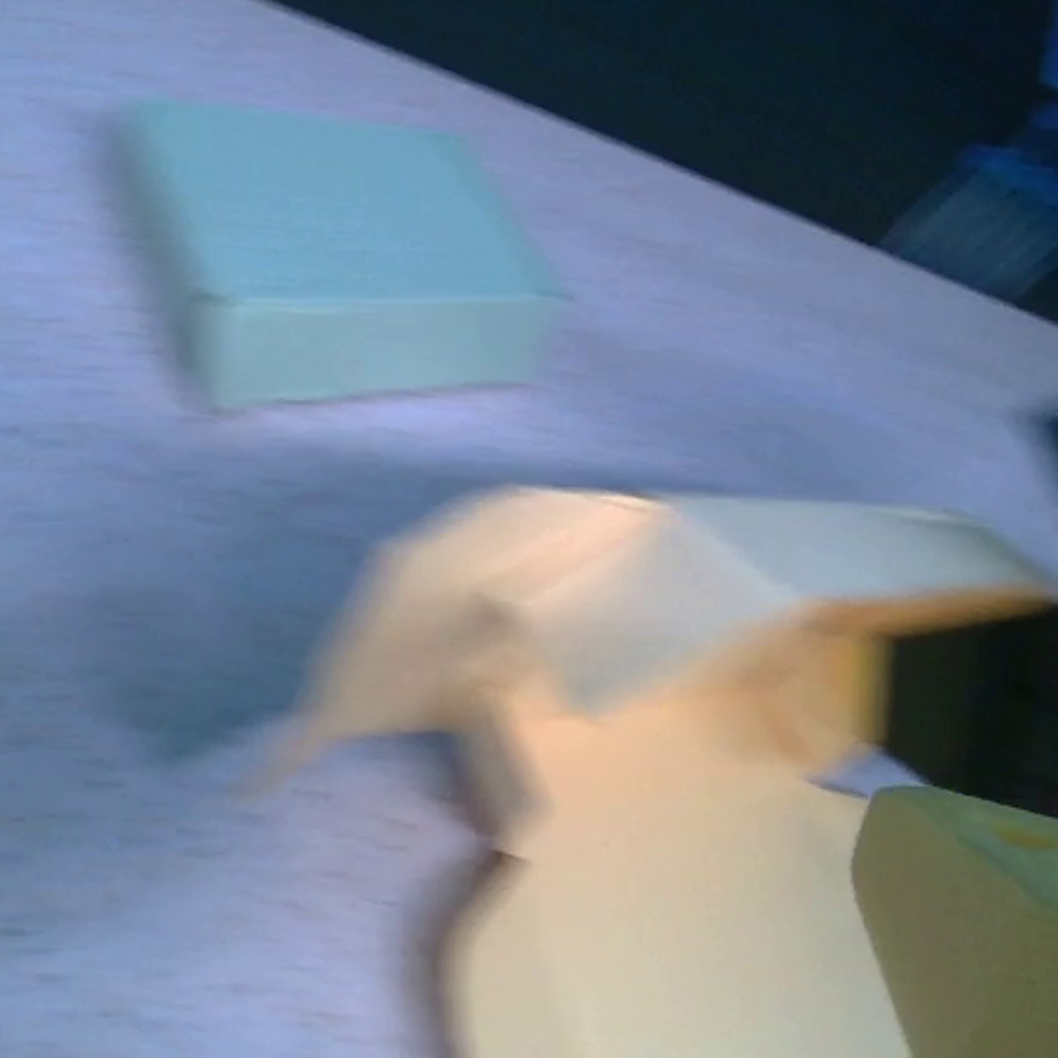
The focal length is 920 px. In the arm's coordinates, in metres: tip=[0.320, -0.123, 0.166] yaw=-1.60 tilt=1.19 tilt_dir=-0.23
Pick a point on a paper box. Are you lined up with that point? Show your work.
Paper box: pixel (682, 733)
Where the gripper would land if it went straight down: (115, 1037)
Offset right in the picture ≈ 0.175 m
Offset up in the picture ≈ 0.103 m
Picture right, in the arm's axes = (cos(yaw), sin(yaw)) = (cos(-1.60), sin(-1.60)) = (-0.029, -1.000)
Picture up, in the arm's axes = (-sin(yaw), cos(yaw)) = (1.000, -0.029)
Move = offset right × picture right + offset up × picture up = 0.175 × (-0.029, -1.000) + 0.103 × (1.000, -0.029) = (0.098, -0.178) m
Goal = tip + move = (0.320, -0.123) + (0.098, -0.178) = (0.418, -0.301) m
Length of the move = √(0.098² + (-0.178)²) = 0.203 m
Lined up (within 0.02 m)? 0.203 ≥ 0.02, so no
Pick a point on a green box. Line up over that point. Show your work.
Green box: pixel (333, 251)
Where the gripper would land if it went straight down: (115, 1037)
Offset right in the picture ≈ 0.019 m
Offset up in the picture ≈ 0.241 m
Picture right, in the arm's axes = (cos(yaw), sin(yaw)) = (cos(-1.60), sin(-1.60)) = (-0.029, -1.000)
Picture up, in the arm's axes = (-sin(yaw), cos(yaw)) = (1.000, -0.029)
Move = offset right × picture right + offset up × picture up = 0.019 × (-0.029, -1.000) + 0.241 × (1.000, -0.029) = (0.240, -0.026) m
Goal = tip + move = (0.320, -0.123) + (0.240, -0.026) = (0.560, -0.149) m
Length of the move = √(0.240² + (-0.026)²) = 0.241 m
Lined up already (within 0.02 m)? 0.241 ≥ 0.02, so no
